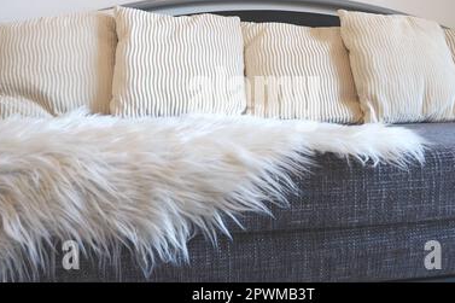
Given the cream pillow at pixel x=403, y=69 and the dark sofa headboard, return the one farther from the camera.
dark sofa headboard
How distant is the cream pillow at pixel x=403, y=69 from the dark sofa headboard at pixel x=261, y=6, in m? Digits only.
0.56
Check which of the point at x=416, y=73 and the point at x=97, y=236 is farther from the camera.
point at x=416, y=73
